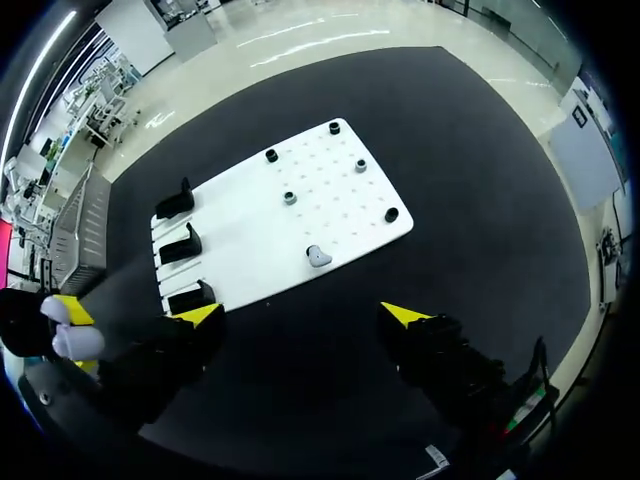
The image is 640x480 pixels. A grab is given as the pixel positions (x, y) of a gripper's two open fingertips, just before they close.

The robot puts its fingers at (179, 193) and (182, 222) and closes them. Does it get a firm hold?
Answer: Yes

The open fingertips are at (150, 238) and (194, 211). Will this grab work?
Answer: No

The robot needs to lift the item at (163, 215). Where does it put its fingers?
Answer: [[159, 227], [205, 181]]

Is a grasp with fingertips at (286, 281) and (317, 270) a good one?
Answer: No

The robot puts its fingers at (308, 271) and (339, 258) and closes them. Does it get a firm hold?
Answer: Yes

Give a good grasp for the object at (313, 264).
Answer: [[307, 277], [333, 246]]

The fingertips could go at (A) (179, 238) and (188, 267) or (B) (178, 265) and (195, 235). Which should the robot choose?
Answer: A

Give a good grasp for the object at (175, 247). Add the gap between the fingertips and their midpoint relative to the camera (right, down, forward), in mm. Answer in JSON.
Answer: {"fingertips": [[183, 235], [190, 267]], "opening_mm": 41, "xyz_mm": [-138, 20, 213]}

